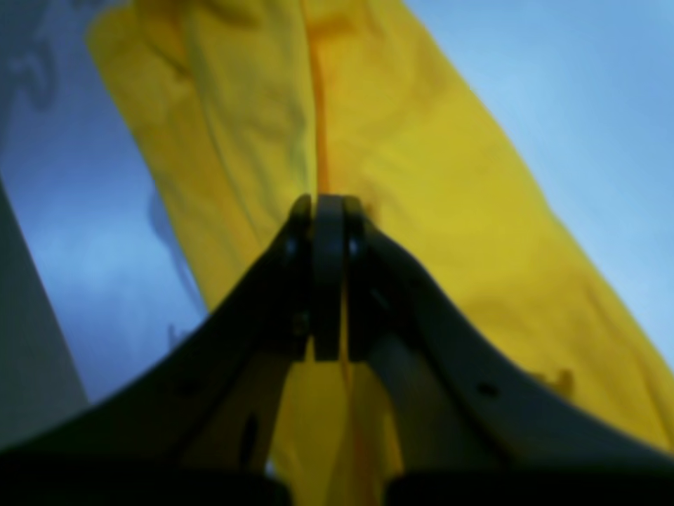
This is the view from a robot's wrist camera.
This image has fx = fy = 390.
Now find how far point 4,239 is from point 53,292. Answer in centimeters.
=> approx. 148.9 cm
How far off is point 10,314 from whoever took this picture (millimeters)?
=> approx. 1321 mm
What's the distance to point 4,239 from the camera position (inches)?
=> approx. 53.3 in
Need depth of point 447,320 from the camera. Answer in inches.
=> approx. 2.9 in
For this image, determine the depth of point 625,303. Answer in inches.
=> approx. 5.7 in
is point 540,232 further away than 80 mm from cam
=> yes
